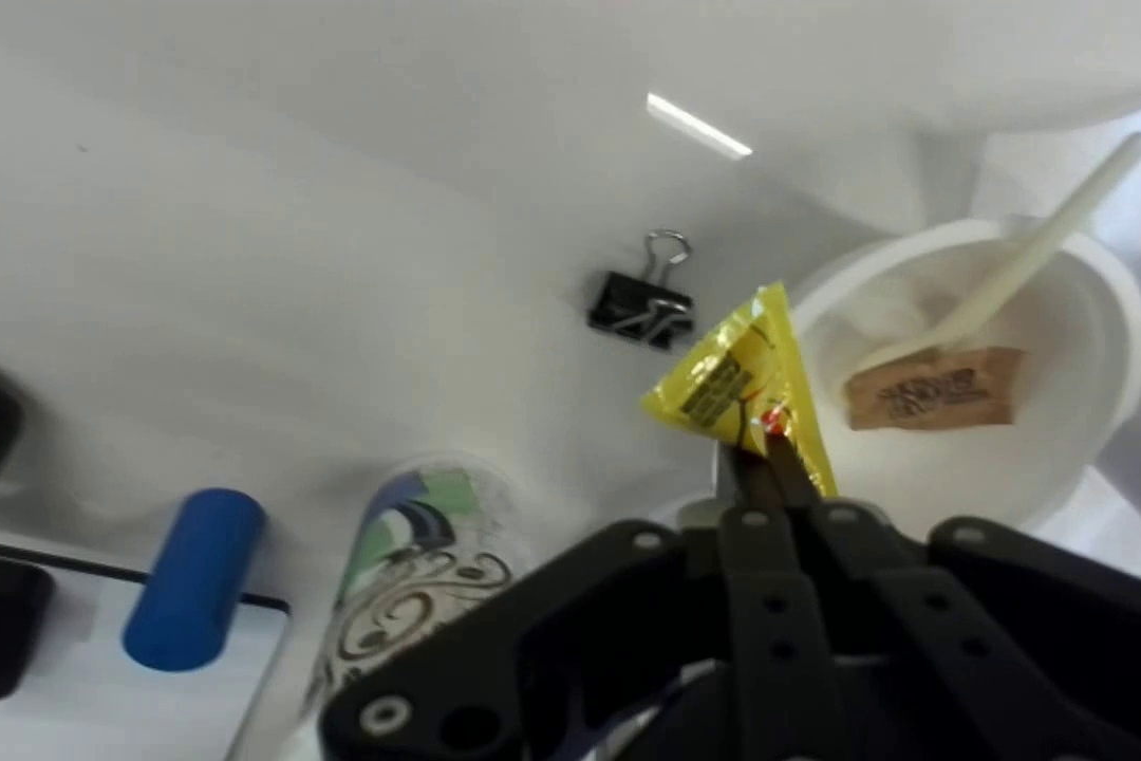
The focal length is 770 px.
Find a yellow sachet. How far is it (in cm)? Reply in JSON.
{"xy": [748, 370], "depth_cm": 15.6}
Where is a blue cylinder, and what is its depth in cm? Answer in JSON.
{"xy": [194, 579], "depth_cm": 25.5}
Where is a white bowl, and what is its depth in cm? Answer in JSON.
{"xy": [962, 480], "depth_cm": 32.0}
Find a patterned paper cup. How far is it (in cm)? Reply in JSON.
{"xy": [413, 570], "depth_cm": 23.7}
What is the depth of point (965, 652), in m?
0.09
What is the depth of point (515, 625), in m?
0.10
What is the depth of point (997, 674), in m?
0.08
